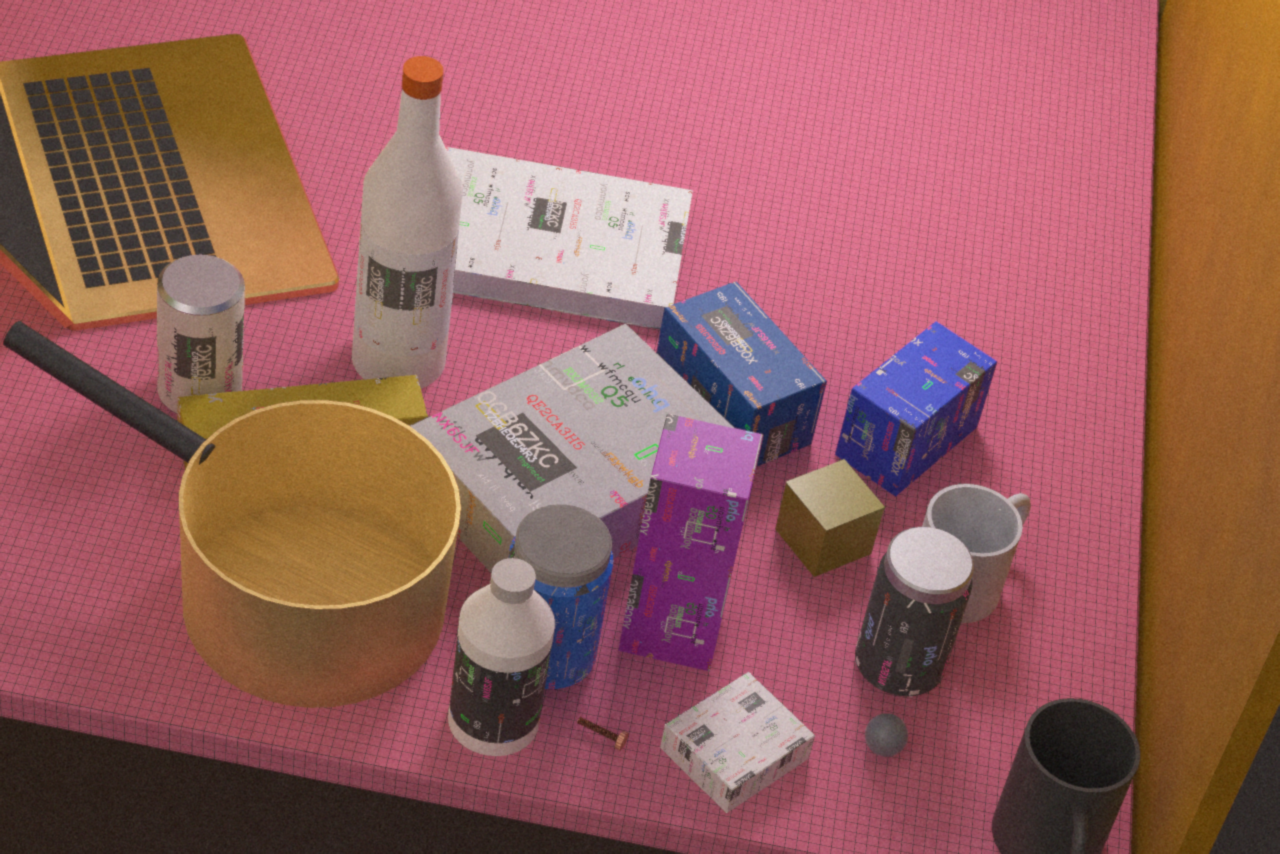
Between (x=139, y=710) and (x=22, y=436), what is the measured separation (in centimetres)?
28.3

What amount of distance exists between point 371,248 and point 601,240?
0.896ft

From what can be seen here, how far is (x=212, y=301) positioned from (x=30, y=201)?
278mm

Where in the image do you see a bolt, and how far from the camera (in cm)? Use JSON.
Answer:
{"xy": [605, 732], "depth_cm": 197.6}

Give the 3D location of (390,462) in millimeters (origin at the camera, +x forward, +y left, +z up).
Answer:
(2047, 187, -27)

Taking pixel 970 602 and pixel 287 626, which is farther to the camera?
pixel 970 602

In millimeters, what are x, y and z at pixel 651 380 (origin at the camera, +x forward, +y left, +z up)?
(2156, -9, 37)

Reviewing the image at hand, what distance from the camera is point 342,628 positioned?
1907mm

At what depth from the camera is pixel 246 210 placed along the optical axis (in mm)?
2306

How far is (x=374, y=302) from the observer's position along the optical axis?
213.8cm

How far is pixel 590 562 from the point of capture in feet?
6.315

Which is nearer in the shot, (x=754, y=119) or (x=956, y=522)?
(x=956, y=522)

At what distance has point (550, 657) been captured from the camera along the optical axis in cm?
197.4

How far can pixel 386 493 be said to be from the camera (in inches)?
81.55

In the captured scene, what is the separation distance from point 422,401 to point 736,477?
333 millimetres

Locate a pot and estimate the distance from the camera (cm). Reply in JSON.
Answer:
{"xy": [298, 538], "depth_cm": 207.4}

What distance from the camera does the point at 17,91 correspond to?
2375 millimetres

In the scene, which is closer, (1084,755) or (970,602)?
(1084,755)

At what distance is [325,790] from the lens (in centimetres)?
307.2
